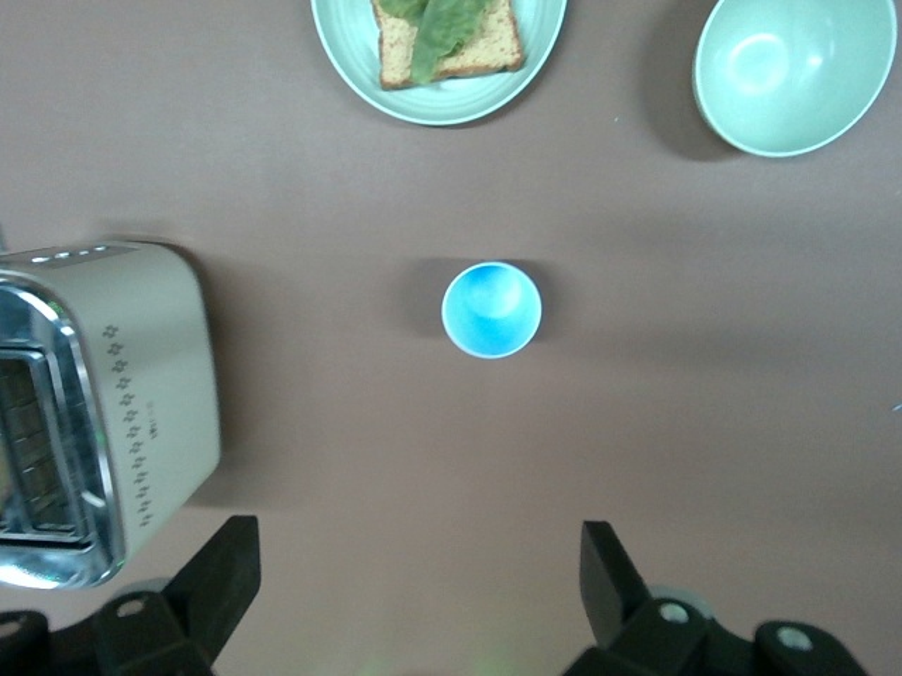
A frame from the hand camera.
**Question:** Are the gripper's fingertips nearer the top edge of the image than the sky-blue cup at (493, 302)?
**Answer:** No

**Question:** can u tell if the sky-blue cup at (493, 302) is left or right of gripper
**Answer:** Right

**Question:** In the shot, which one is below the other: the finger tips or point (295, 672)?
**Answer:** Point (295, 672)

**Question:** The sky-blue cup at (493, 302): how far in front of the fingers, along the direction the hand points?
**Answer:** Around 0.348m

